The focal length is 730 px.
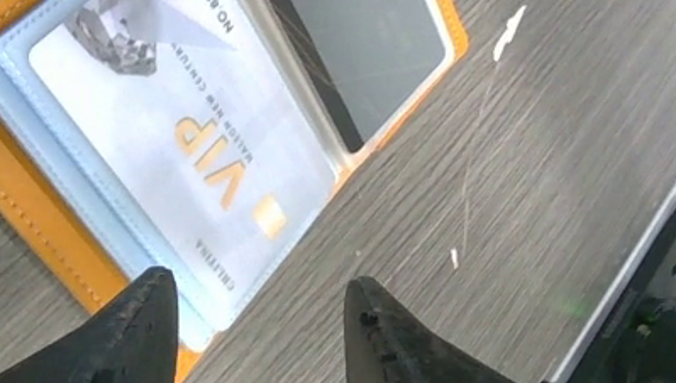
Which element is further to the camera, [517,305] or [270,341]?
[517,305]

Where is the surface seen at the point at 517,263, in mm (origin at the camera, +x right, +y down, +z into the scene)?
(74, 30, 316)

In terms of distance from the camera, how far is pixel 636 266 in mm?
400

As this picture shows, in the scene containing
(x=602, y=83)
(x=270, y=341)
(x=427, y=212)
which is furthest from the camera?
(x=602, y=83)

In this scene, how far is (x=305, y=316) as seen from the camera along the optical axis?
0.232 meters

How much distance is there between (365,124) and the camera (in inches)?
8.95

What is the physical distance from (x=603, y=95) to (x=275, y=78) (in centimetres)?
20.7

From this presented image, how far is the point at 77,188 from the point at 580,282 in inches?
10.47

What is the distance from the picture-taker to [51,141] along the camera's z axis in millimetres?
155

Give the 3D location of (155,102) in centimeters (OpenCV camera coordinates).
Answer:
(-4.4, -2.1, 17.3)

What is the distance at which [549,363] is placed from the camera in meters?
0.346

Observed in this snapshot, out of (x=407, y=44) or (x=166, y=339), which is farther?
(x=407, y=44)

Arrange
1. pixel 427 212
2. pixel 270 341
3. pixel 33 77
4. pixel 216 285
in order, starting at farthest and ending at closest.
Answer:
pixel 427 212 > pixel 270 341 > pixel 216 285 > pixel 33 77

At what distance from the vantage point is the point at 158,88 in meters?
0.173

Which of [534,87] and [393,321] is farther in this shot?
[534,87]

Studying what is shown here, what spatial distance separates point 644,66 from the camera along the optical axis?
37.8cm

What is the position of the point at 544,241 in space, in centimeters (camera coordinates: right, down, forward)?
(8.9, 2.2, 33.0)

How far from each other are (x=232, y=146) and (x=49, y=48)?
54mm

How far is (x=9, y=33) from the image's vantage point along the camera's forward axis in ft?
0.493

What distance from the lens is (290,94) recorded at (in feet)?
0.670

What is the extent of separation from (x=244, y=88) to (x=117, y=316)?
94 millimetres

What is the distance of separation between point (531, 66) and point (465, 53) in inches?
1.79

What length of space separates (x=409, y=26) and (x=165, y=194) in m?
0.103
